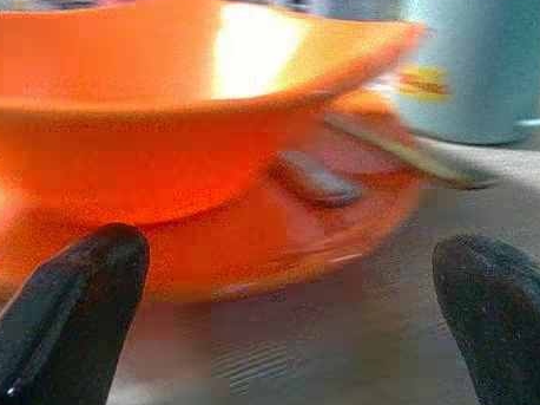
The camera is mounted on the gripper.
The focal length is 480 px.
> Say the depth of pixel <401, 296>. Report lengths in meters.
Roughly 0.139m.
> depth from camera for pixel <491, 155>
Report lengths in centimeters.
I'd estimate 23.6cm.
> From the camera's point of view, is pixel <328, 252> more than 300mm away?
nope
